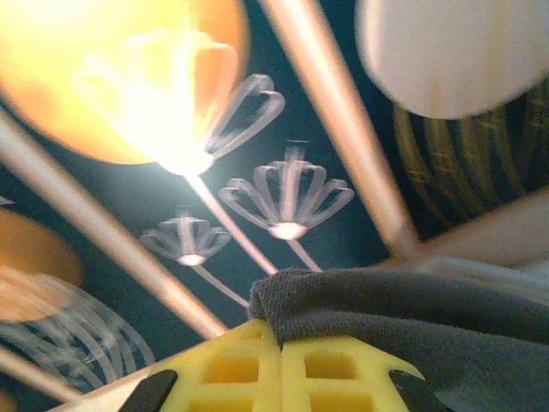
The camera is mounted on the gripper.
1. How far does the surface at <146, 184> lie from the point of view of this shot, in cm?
It's about 43.3 cm away.
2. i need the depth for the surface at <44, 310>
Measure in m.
Looks like 0.540 m.
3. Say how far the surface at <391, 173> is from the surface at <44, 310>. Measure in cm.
Approximately 57.2 cm.
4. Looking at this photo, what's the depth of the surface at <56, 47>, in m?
Around 0.340 m.
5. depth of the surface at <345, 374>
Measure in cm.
It's about 7.1 cm away.
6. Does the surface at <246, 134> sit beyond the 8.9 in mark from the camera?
Yep
